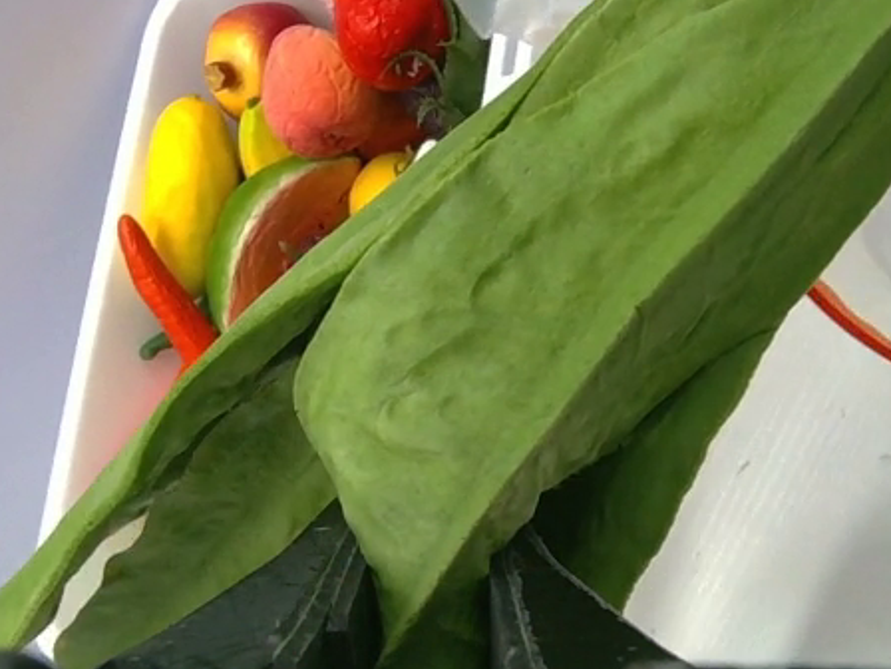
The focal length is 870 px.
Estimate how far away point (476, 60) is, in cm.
39.3
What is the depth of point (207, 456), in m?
0.131
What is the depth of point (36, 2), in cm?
51.2
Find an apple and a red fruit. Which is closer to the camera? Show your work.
Apple: at (249, 26), depth ≈ 49.6 cm
Red fruit: at (390, 8), depth ≈ 40.3 cm
Depths: 40.3 < 49.6
Answer: red fruit
